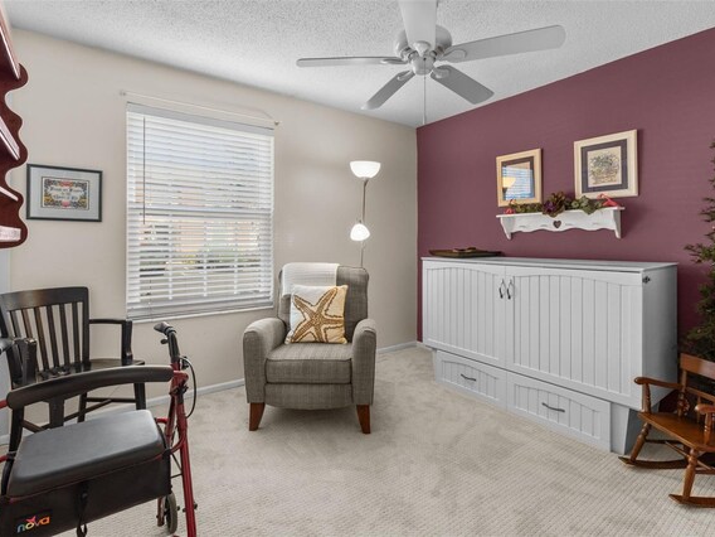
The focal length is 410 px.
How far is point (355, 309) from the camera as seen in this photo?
10.4 feet

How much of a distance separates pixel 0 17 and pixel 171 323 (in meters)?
2.29

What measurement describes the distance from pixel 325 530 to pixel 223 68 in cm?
306

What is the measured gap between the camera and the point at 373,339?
8.49ft

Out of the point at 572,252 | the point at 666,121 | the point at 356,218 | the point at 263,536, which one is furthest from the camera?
the point at 356,218

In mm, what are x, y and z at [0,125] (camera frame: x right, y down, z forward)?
(-1085, -434, 1223)

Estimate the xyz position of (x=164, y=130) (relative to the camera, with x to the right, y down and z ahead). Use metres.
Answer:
(-1.44, -1.03, 3.01)

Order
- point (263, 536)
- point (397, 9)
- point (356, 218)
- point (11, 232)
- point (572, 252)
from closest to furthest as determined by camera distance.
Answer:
point (11, 232) → point (263, 536) → point (397, 9) → point (572, 252) → point (356, 218)

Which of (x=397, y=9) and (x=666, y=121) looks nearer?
(x=397, y=9)

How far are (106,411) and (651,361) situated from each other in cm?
353

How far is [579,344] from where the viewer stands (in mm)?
2544

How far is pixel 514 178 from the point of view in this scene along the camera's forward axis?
11.9 feet

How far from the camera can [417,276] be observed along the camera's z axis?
4.67 meters

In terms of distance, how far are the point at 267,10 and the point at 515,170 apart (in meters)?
2.40

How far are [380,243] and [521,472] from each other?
2.65 m

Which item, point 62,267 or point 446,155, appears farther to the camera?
point 446,155

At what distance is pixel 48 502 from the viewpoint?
3.53ft

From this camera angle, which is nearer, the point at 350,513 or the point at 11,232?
the point at 11,232

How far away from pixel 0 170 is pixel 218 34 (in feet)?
5.28

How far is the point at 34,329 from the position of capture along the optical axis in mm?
2532

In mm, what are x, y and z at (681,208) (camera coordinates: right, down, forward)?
(2102, -388, 2641)

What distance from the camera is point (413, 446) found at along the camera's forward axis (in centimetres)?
241

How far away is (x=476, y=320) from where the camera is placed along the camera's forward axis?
3176mm
